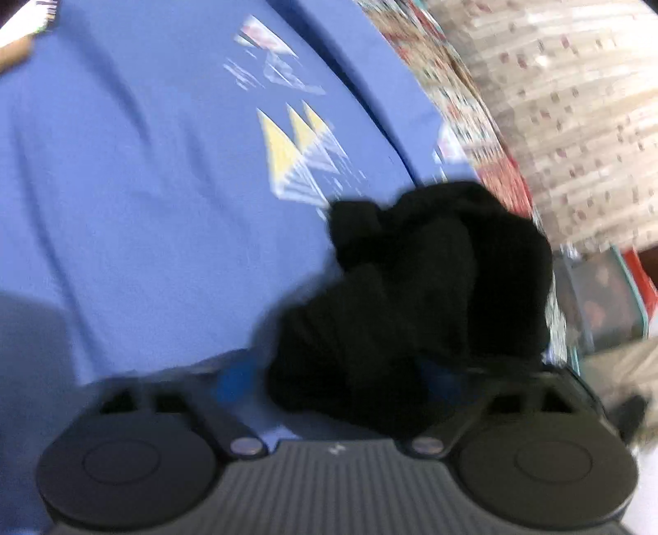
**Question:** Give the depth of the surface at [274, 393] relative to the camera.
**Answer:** 139 millimetres.

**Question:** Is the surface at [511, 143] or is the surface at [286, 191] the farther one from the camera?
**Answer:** The surface at [511, 143].

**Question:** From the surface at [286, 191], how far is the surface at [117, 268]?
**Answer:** 123 millimetres.

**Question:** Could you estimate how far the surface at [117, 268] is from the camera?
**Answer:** 102 millimetres.

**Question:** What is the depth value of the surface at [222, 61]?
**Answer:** 189 millimetres.

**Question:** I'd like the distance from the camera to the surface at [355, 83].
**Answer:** 363 millimetres.

